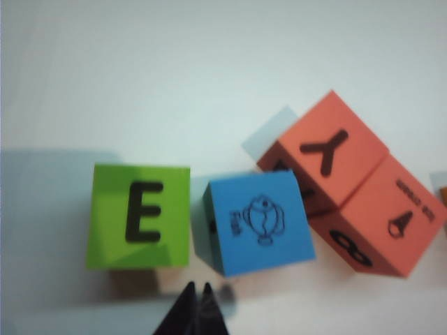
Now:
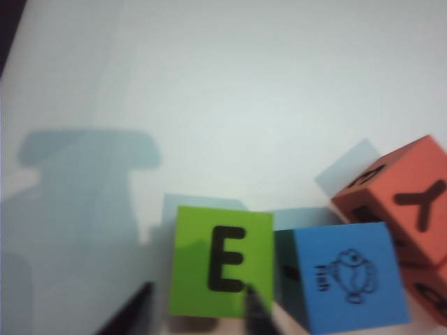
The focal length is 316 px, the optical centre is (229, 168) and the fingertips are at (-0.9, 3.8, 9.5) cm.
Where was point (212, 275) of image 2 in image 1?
[129, 229]
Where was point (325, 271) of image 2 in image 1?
[238, 217]
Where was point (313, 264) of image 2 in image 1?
[227, 211]
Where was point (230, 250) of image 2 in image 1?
[148, 204]
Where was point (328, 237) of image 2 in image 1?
[241, 186]
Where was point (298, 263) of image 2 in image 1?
[214, 212]
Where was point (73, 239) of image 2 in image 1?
out of view
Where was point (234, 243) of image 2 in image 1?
[152, 198]
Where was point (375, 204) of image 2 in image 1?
[286, 156]
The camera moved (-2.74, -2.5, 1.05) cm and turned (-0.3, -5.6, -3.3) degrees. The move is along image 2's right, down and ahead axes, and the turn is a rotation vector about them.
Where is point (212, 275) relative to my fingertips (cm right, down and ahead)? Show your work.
Match in image 1: (129, 229)
Lens distortion: small
Without the rotation = (129, 229) rotated by (0.3, 5.6, 3.3) degrees = (159, 221)
Parallax in y = 221 - 275 = -54 px
Pixels from centre = 221 - 168 = 53 px
Depth = (focal length × move down - pixels from centre × move ahead) / parallax = (316 × (-2.5) - 53 × 1.05) / (-54) = (-790 - 55.65) / (-54) = -845.65 / (-54) = 15.7 cm
Right of the camera = (x - centre x) × depth / focal length = (212 - 229) × 15.7 / 316 = -0.8 cm
Down from the camera = (y - centre y) × depth / focal length = (275 - 168) × 15.7 / 316 = 5.3 cm
From the fingertips = (right, down, depth) - fingertips = (-0.8, 5.3, 15.7) - (-0.9, 3.8, 9.5) = (0.1, 1.5, 6.2) cm
Between the fingers? no
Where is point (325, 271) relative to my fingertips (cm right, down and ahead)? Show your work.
Match in image 1: (238, 217)
Lens distortion: small
Without the rotation = (238, 217) rotated by (0.3, 5.6, 3.3) degrees = (266, 217)
Parallax in x = 266 - 325 = -59 px
Pixels from centre = 266 - 229 = 37 px
Depth = (focal length × move right - pixels from centre × move ahead) / parallax = (316 × (-2.74) - 37 × 1.05) / (-59) = (-865.84 - 38.85) / (-59) = -904.69 / (-59) = 15.3 cm
Right of the camera = (x - centre x) × depth / focal length = (325 - 229) × 15.3 / 316 = 4.6 cm
Down from the camera = (y - centre y) × depth / focal length = (271 - 168) × 15.3 / 316 = 5.0 cm
From the fingertips = (right, down, depth) - fingertips = (4.6, 5.0, 15.3) - (-0.9, 3.8, 9.5) = (5.5, 1.2, 5.8) cm
Between the fingers? no
